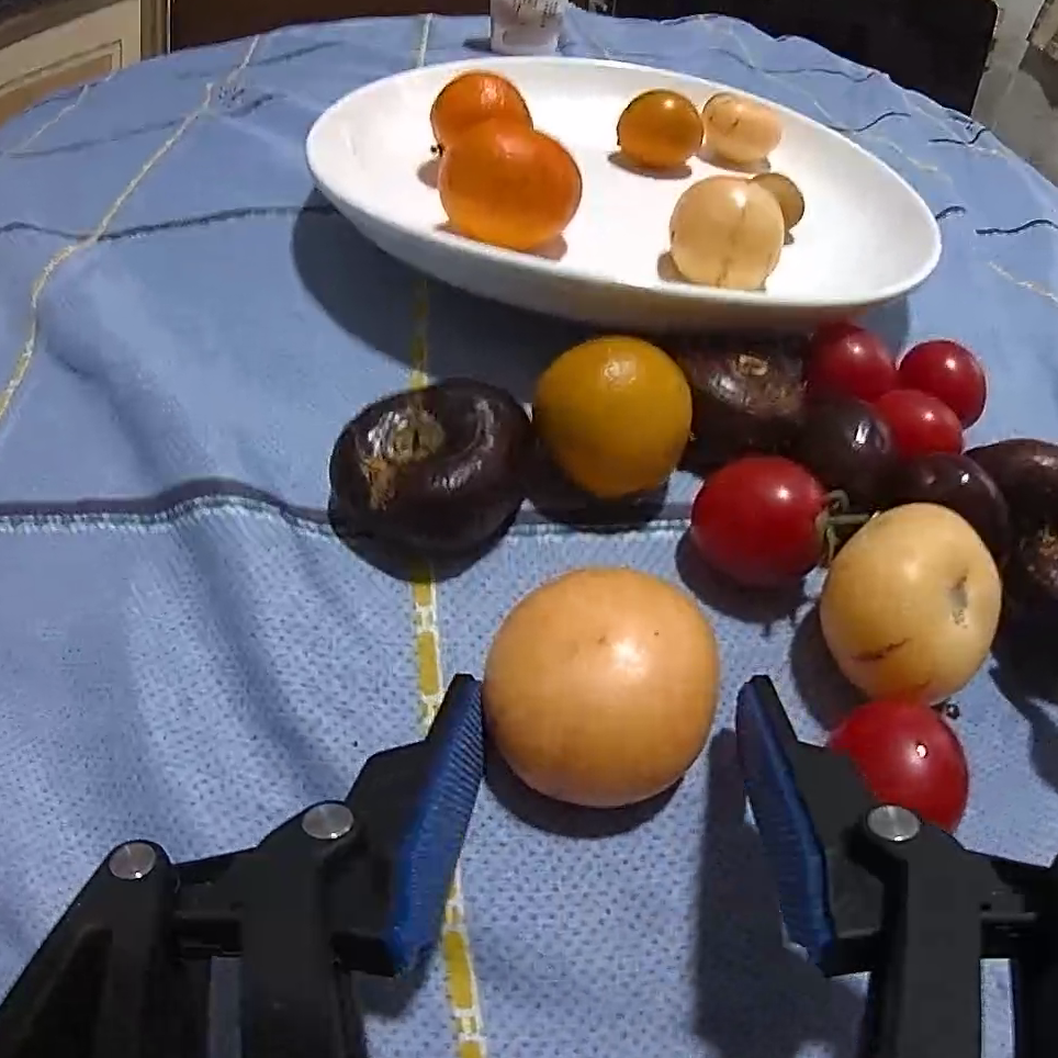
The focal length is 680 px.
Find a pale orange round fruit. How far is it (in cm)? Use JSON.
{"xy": [601, 685], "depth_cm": 10.3}
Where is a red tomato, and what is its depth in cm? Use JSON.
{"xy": [901, 757], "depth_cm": 10.4}
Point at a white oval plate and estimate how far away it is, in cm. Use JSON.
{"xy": [852, 255], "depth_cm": 25.0}
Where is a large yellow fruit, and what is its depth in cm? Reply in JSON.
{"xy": [909, 600], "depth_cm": 11.8}
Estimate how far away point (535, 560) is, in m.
0.151
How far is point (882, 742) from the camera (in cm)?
10.7
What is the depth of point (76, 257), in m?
0.196
